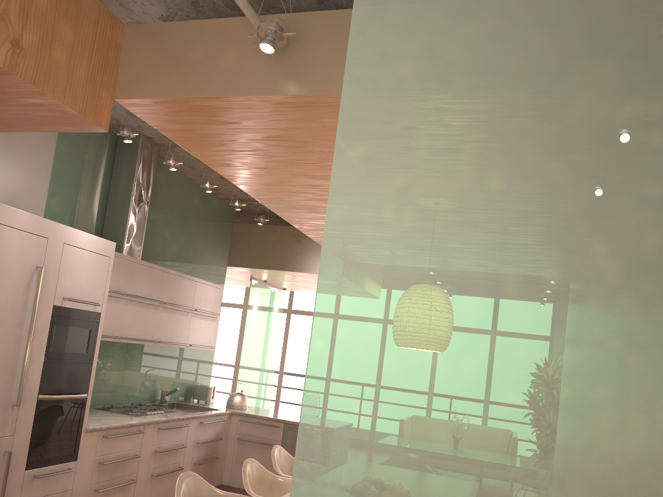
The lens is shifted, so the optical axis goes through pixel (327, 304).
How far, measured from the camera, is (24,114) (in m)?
2.80

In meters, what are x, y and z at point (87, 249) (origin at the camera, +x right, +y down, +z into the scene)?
(-1.69, -0.38, 4.01)

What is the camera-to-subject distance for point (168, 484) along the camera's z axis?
17.3 ft

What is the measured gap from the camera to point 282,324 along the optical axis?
11839 mm

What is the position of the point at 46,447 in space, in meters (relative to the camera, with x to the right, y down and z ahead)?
(-1.88, 0.96, 3.83)

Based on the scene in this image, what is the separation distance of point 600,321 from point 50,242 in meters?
3.49

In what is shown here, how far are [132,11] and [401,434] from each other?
9.86 ft

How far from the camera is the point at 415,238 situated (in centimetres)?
127

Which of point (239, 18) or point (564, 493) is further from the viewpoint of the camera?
point (239, 18)

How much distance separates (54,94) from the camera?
2.54 m

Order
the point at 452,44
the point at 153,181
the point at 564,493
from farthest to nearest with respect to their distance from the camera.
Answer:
the point at 153,181
the point at 452,44
the point at 564,493

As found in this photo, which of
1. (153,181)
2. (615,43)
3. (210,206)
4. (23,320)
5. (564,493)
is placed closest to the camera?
(564,493)

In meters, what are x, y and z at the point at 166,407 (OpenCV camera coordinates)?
(-1.73, 1.11, 6.16)

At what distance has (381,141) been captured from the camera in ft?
4.33

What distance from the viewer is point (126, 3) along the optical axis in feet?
10.2

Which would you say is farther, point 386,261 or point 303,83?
point 303,83

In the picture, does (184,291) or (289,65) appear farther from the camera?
(184,291)

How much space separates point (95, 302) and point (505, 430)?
11.9 feet

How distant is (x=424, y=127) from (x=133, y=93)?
6.85ft

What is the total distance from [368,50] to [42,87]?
5.84 ft

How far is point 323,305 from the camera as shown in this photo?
51.7 inches

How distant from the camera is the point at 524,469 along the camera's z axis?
1.14m

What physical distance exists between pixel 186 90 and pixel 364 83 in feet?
5.58
